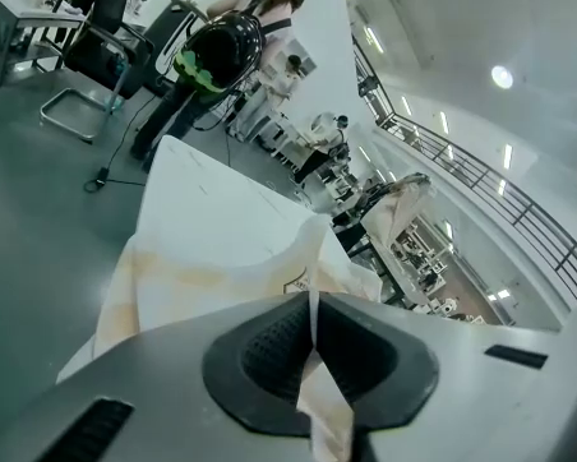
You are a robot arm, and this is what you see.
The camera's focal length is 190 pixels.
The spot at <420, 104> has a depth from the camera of 19ft.
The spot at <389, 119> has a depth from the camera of 18ft.
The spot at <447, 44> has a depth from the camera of 9ft.
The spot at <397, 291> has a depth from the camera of 4ft.
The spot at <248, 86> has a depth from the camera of 8ft.
